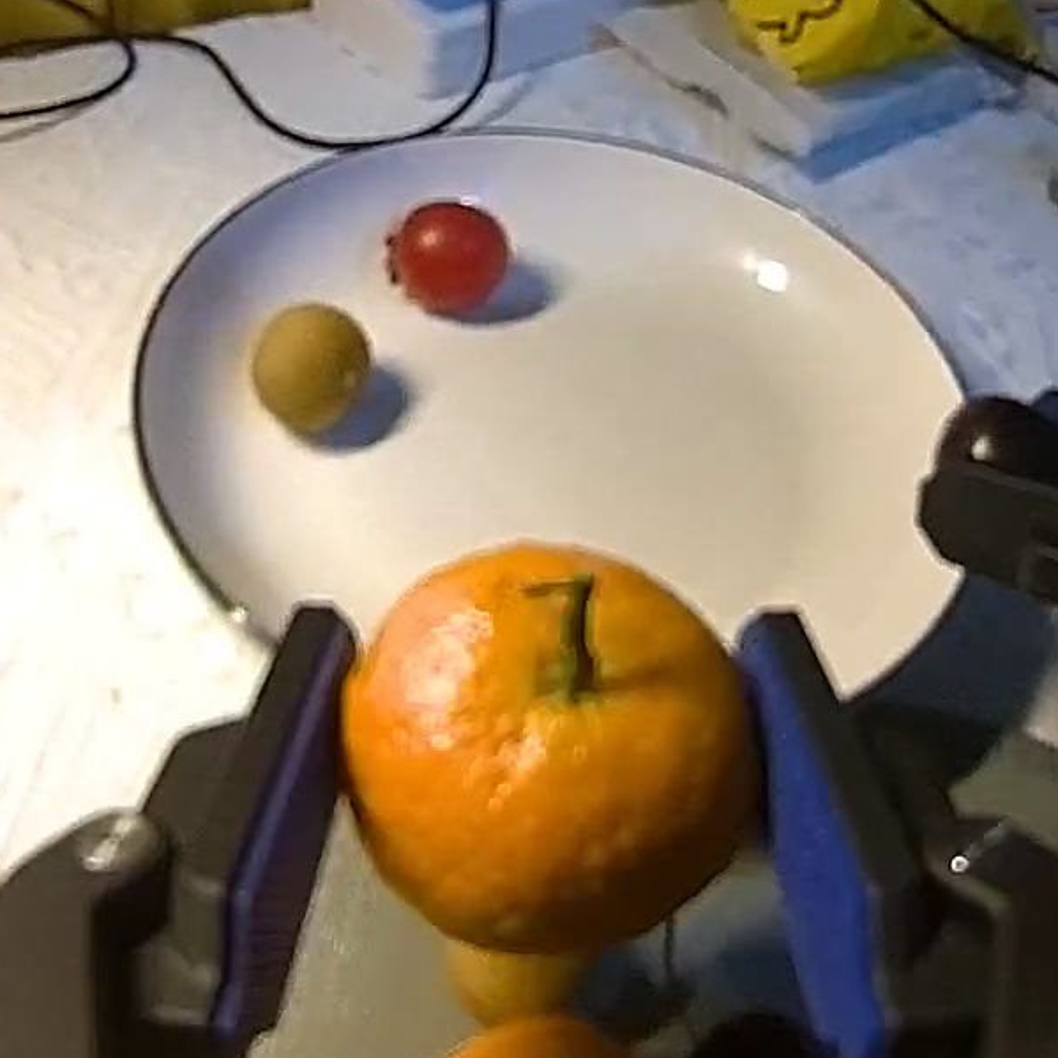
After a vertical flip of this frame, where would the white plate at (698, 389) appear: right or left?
right
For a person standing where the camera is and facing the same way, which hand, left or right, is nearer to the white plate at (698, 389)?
right
